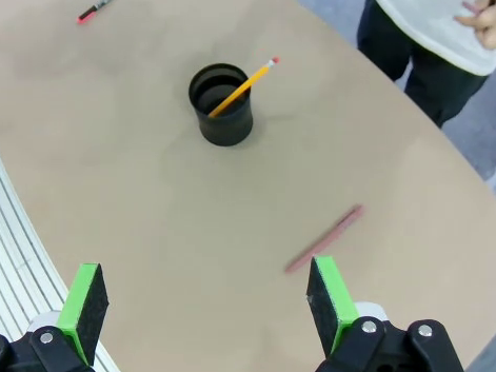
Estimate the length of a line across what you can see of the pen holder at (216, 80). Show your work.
Actual size ≈ 11.9 cm
Edge pixels: (213, 64), (231, 144)
Size in the image = √((231 - 213)² + (144 - 64)²) = 82 px
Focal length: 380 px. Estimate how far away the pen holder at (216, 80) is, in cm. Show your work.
Depth = focal length · actual size / size in the image = 380 · 11.9 / 82 = 55.1 cm
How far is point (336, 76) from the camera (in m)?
0.579
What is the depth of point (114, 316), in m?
0.511
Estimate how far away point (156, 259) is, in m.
0.530
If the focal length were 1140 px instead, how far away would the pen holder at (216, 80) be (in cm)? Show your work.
Depth = focal length · actual size / size in the image = 1140 · 11.9 / 82 = 165.4 cm
